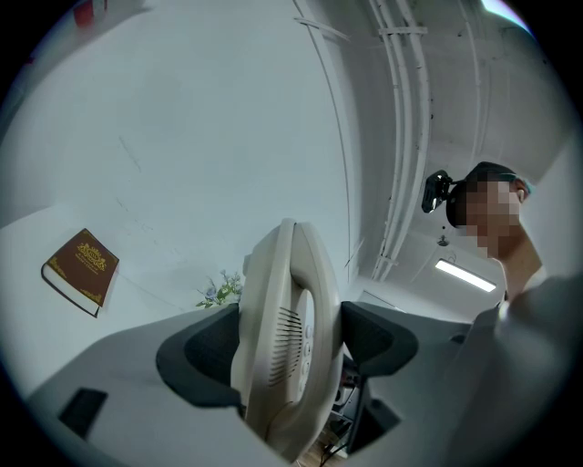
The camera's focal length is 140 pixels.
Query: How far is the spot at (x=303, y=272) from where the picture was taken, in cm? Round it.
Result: It's about 8 cm away.
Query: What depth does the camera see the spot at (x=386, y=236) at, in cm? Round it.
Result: Approximately 188 cm.
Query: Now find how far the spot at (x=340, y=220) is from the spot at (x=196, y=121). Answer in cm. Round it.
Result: 126 cm or so.
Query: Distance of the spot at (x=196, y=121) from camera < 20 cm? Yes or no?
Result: no
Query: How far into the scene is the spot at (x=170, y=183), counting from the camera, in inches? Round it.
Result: It's 13 in away.
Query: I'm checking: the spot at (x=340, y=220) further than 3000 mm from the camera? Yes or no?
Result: no
